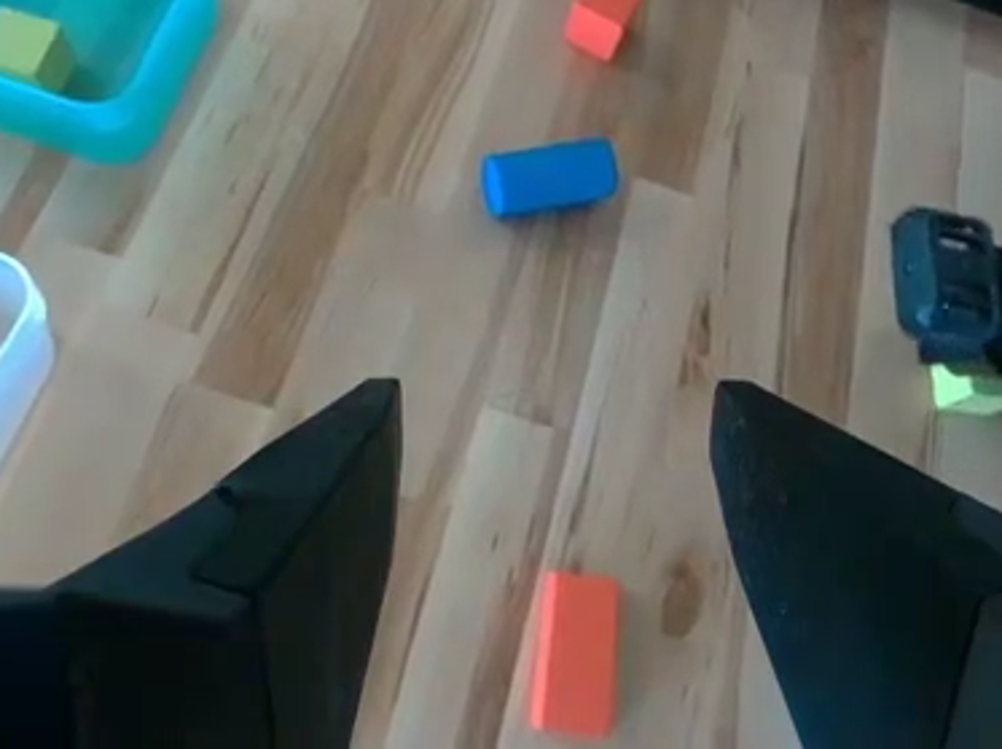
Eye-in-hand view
Give me the depth of the orange cube at [603, 12]. I need it in m. Use a full sentence.
Measured from the camera, the orange cube at [603, 12] is 0.460 m away.
I need the width of the blue cylinder at [554, 175]. I need it in m. Use a full sentence.
The real-world width of the blue cylinder at [554, 175] is close to 0.031 m.
How big is the blue cylinder at [554, 175] along its longest side? I need it in m. Use a full sentence.
Judging from the image, the blue cylinder at [554, 175] is about 0.067 m long.
Using depth, how far is the orange cube at [603, 12] from the green block at [973, 390]? I need it in m. Use a full sentence.
As the crow flies, the orange cube at [603, 12] to the green block at [973, 390] is 0.264 m.
